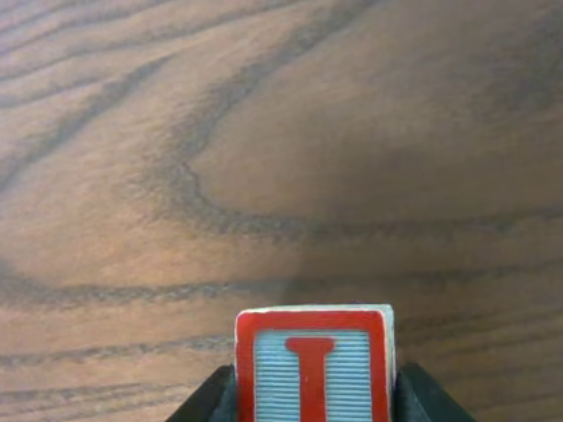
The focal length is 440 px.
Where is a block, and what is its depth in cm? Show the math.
Position in the image: (314, 348)
Edges: (237, 389), (390, 389)
Size in the image = 390 - 237 = 153 px
Physical size ≈ 3.0 cm
Distance from the camera = focal length · physical size / size in the image = 440 · 3.0 / 153 = 8.6 cm
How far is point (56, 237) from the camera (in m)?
0.137
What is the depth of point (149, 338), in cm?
12.5
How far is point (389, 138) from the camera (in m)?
0.116
